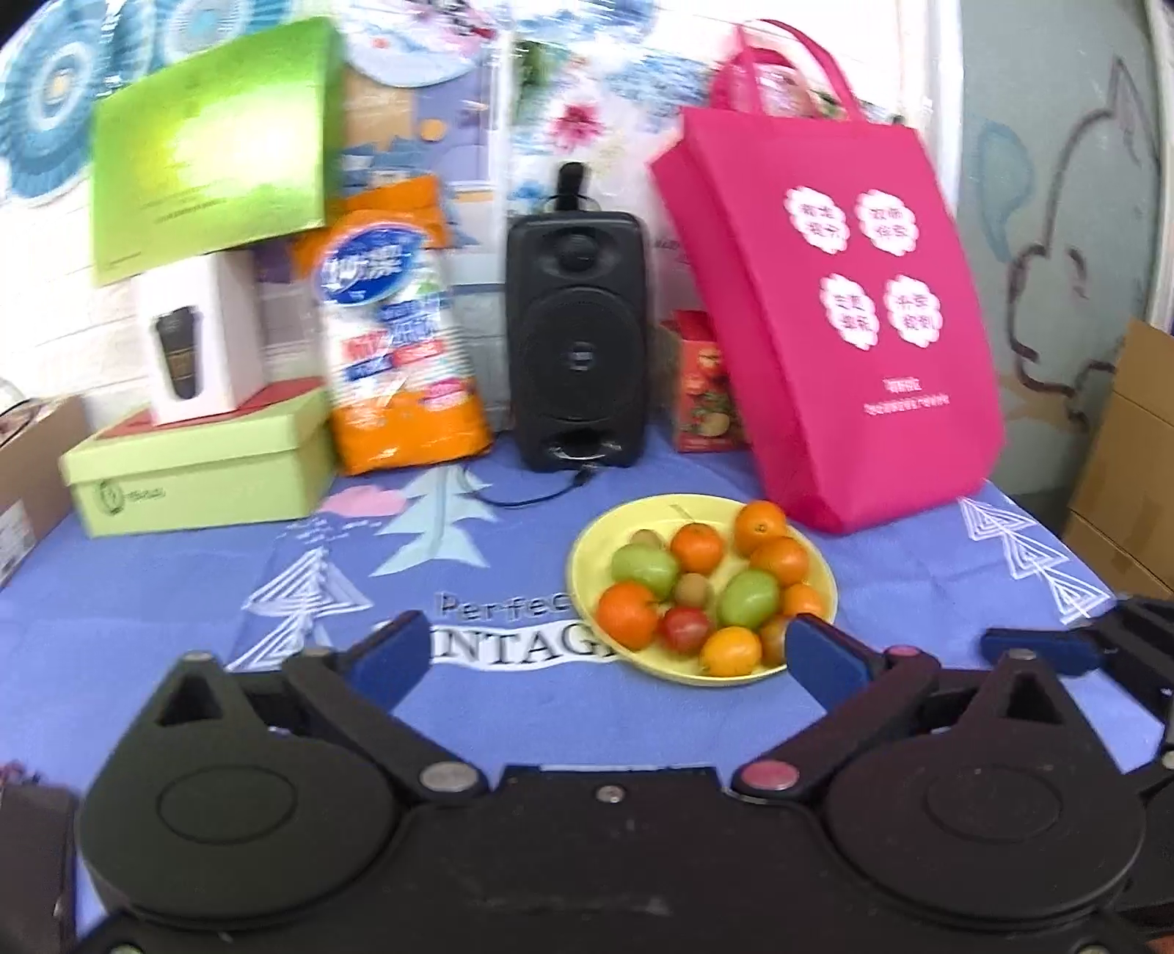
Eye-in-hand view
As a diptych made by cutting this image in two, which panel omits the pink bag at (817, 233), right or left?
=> Left
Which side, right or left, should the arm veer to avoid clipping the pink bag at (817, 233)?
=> Left
